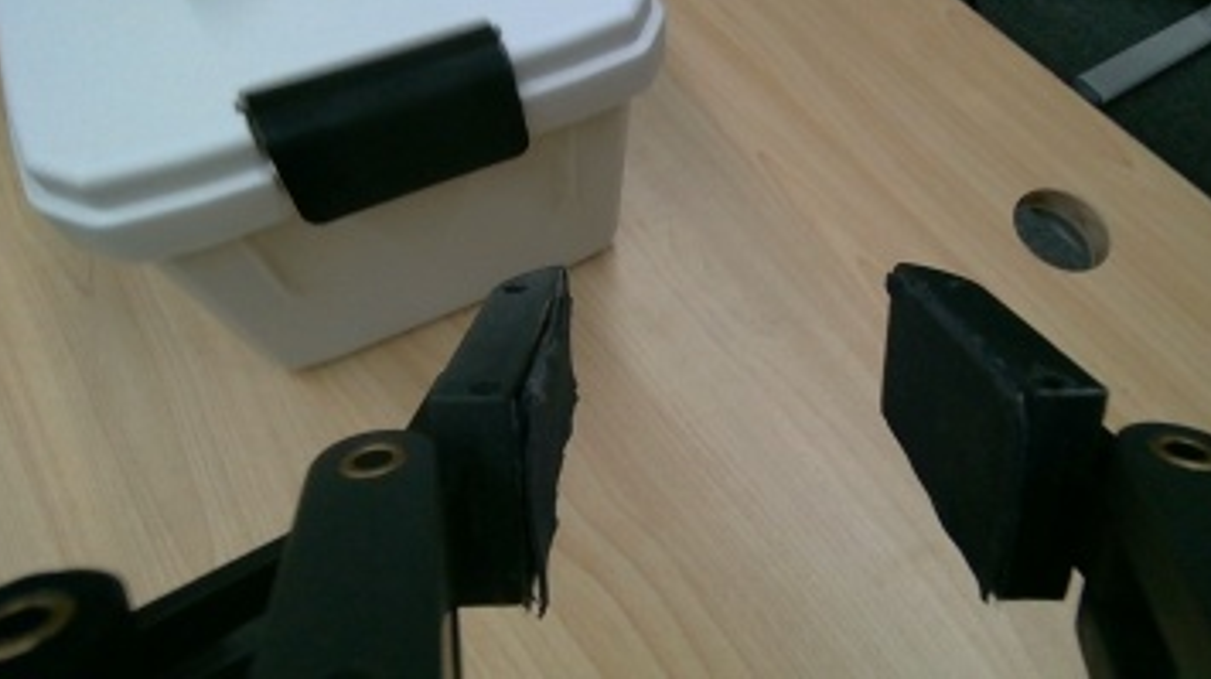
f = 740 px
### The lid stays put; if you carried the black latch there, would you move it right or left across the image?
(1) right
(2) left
2

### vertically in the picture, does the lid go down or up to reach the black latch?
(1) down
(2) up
1

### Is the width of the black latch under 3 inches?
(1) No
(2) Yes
2

